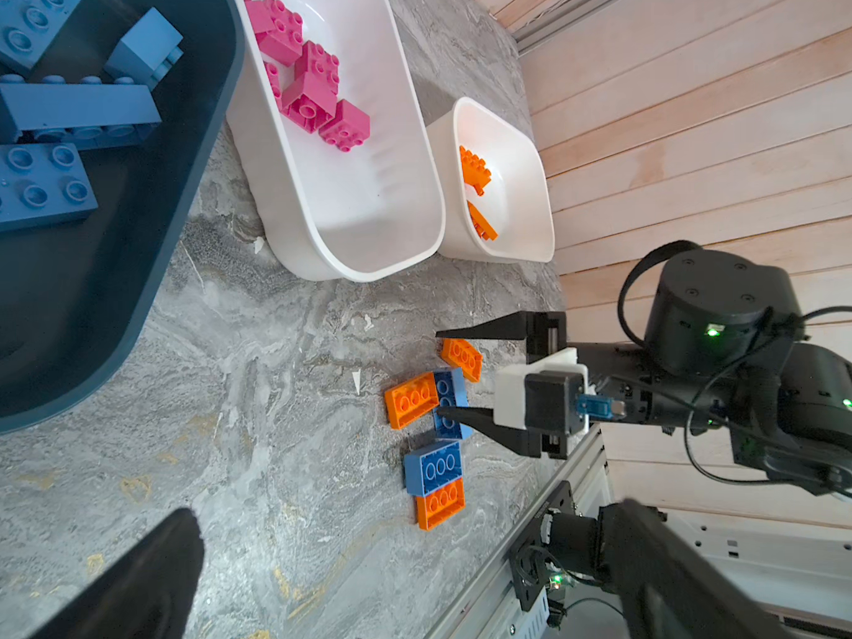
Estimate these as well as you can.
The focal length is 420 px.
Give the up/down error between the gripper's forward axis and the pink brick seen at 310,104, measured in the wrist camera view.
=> Up 2.4 inches
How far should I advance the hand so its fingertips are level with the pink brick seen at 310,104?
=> Approximately 11.4 inches
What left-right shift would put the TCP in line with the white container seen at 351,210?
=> Left 1.6 inches
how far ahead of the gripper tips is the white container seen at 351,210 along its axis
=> Approximately 12.1 inches
